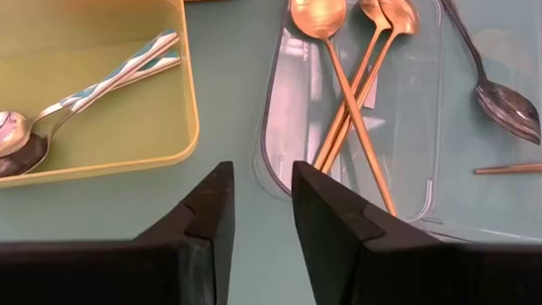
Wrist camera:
A curtain drawn sideways across the camera's view hides the shimmering handle at (x=157, y=47) sooner than the dark black metal spoon at (x=504, y=105). Was it drawn from the left or right?
[A] left [B] right

A

Viewed from the camera, which direction does the dark black metal spoon at (x=504, y=105) move if it trades places with the shimmering handle at (x=157, y=47): left or right?
[A] left [B] right

A

